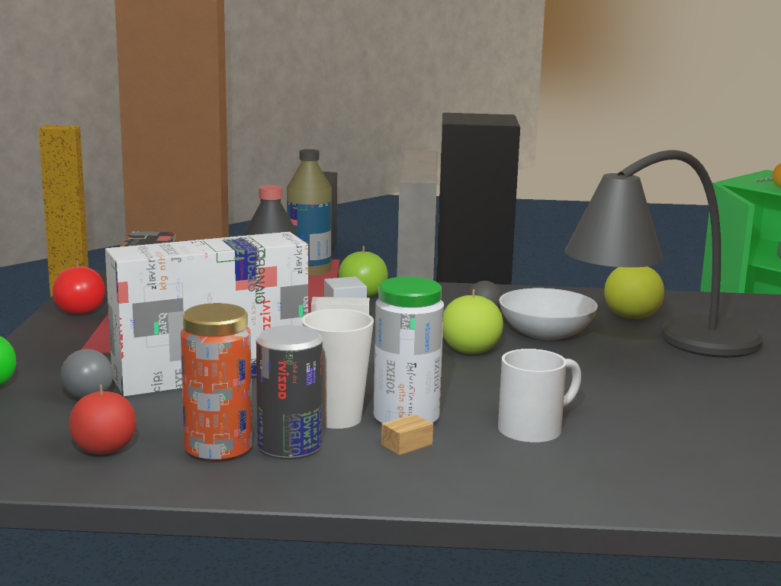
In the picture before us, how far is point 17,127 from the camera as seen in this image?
179.60 inches

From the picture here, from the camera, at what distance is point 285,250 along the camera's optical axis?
1.31 m

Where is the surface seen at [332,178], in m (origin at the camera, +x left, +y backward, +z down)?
(0.248, -4.887, -0.491)

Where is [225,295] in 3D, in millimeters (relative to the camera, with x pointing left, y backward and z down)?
(188, -1293, 3)

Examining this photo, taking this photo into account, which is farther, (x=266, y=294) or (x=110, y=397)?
(x=266, y=294)

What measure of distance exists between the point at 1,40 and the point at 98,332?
333.2 centimetres

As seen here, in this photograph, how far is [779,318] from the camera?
1.60 m

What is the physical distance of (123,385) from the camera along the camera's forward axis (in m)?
1.27

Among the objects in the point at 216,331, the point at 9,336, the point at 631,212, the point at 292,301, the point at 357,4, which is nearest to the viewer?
the point at 216,331

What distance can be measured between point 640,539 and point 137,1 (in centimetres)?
310.6

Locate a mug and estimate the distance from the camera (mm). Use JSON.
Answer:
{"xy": [535, 394], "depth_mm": 1172}

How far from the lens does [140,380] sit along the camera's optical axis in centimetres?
127.8

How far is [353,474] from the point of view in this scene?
1.11 meters

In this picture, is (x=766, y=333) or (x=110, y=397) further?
(x=766, y=333)

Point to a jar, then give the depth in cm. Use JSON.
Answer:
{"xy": [216, 381], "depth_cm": 109.5}

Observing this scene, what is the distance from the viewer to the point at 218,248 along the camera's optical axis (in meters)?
1.29

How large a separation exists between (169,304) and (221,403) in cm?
20.7

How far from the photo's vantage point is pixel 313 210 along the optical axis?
1716mm

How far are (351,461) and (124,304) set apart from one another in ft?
1.04
